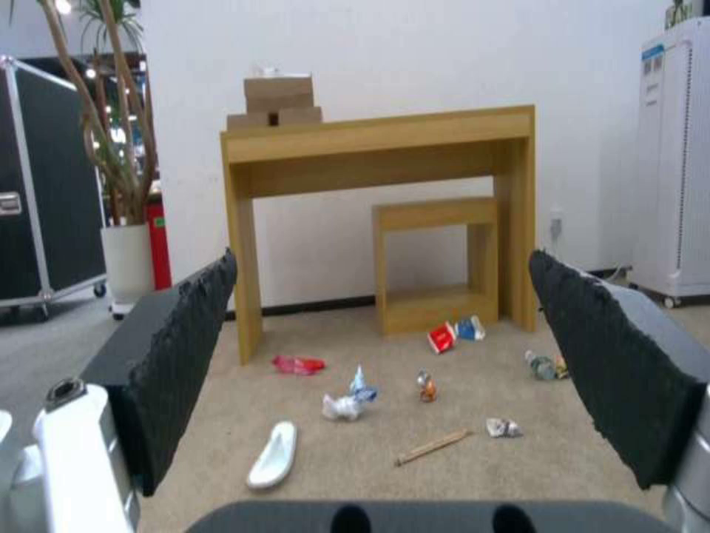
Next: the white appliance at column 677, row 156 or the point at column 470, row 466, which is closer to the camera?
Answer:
point at column 470, row 466
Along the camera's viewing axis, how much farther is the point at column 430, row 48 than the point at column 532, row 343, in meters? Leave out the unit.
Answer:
0.56
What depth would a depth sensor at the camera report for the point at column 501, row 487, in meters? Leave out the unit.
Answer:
0.84
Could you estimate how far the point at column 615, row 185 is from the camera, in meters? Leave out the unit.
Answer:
2.22
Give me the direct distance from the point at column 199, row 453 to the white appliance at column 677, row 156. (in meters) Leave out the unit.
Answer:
2.21
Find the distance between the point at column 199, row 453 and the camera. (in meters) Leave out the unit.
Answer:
1.05
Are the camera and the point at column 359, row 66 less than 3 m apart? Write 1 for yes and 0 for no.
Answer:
1
